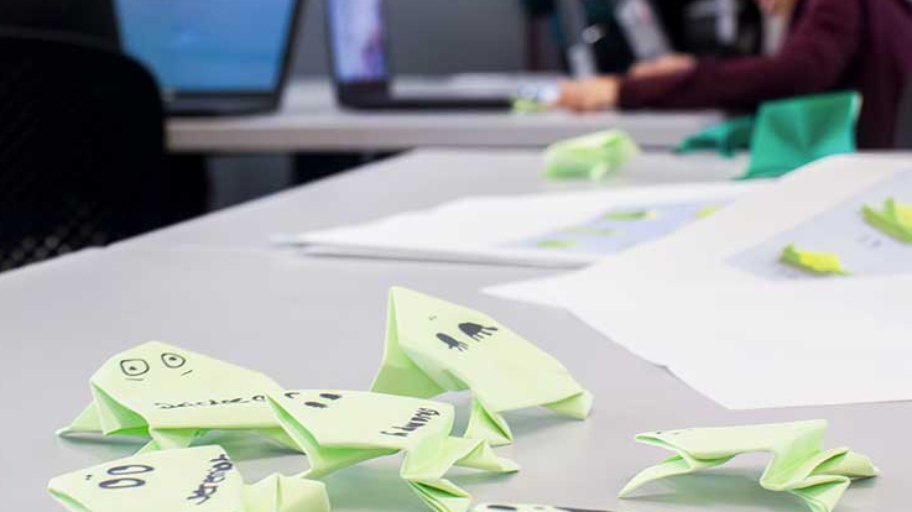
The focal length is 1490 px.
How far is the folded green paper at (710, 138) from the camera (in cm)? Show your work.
Edges: (676, 146), (751, 138)
True size ≈ 7.3 cm
Size in pixels = √((751 - 676)² + (146 - 138)²) = 75 px
Distance from the camera = focal length · true size / size in pixels = 1490 · 7.3 / 75 = 145.0 cm
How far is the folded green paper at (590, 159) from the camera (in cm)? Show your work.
Edges: (541, 168), (637, 148)
True size ≈ 8.1 cm
Size in pixels = √((637 - 541)² + (168 - 148)²) = 98 px
Distance from the camera = focal length · true size / size in pixels = 1490 · 8.1 / 98 = 123.2 cm
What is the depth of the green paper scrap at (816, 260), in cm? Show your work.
Edges: (778, 256), (846, 270)
True size ≈ 3.2 cm
Size in pixels = √((846 - 778)² + (270 - 256)²) = 69 px
Distance from the camera = focal length · true size / size in pixels = 1490 · 3.2 / 69 = 69.1 cm
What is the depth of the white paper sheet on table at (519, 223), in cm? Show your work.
Edges: (284, 241), (702, 217)
True size ≈ 24.6 cm
Size in pixels = √((702 - 284)² + (241 - 217)²) = 419 px
Distance from the camera = focal length · true size / size in pixels = 1490 · 24.6 / 419 = 87.5 cm
